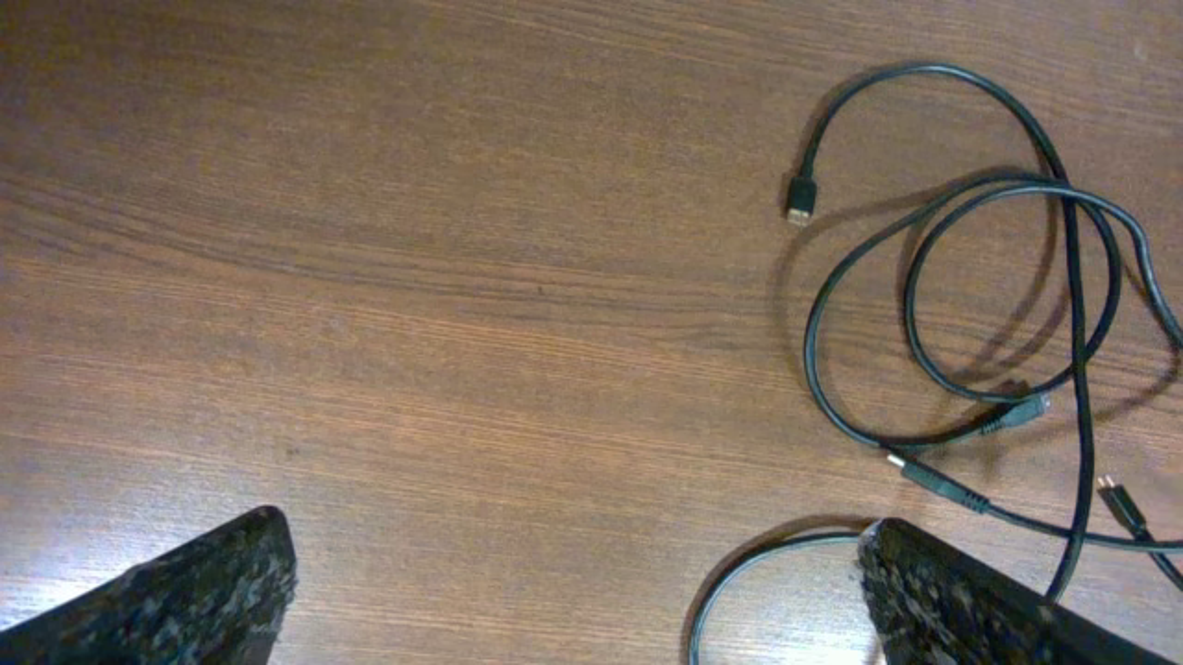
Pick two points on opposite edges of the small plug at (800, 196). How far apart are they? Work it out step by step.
Actual size ≈ 3.0 cm
Edge pixels: (796, 225), (804, 175)
Size in pixels = √((804 - 796)² + (225 - 175)²) = 51 px
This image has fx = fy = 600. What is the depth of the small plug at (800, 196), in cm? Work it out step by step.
Distance = focal length · actual size / size in pixels = 600 · 3.0 / 51 = 35.3 cm
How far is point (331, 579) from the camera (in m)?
0.322
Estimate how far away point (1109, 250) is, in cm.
36.2
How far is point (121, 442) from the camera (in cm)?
32.1
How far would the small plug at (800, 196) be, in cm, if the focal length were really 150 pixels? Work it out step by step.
Distance = focal length · actual size / size in pixels = 150 · 3.0 / 51 = 8.8 cm
